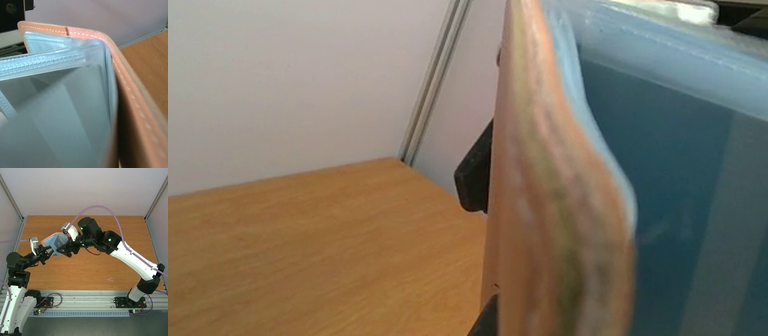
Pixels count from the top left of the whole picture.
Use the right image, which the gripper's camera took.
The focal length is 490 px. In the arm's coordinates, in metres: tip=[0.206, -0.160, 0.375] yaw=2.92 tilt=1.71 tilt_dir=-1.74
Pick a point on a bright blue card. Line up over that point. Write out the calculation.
Bright blue card: at (715, 251)
Going straight down, the gripper lands at: (532, 320)
Gap right in the picture ≈ 0.027 m
Gap up in the picture ≈ 0.002 m
Picture right, in the arm's axes = (cos(yaw), sin(yaw)) = (cos(2.92), sin(2.92)) = (-0.976, 0.220)
Picture up, in the arm's axes = (-sin(yaw), cos(yaw)) = (-0.220, -0.976)
Move = gap right * picture right + gap up * picture up = 0.027 * (-0.976, 0.220) + 0.002 * (-0.220, -0.976) = (-0.027, 0.004) m
New position = tip + move = (0.206, -0.160) + (-0.027, 0.004) = (0.179, -0.156) m
Distance to move = sqrt((-0.027)^2 + 0.004^2) = 0.027 m
Lined up to begin with (within 0.02 m)? 0.027 >= 0.02, so no
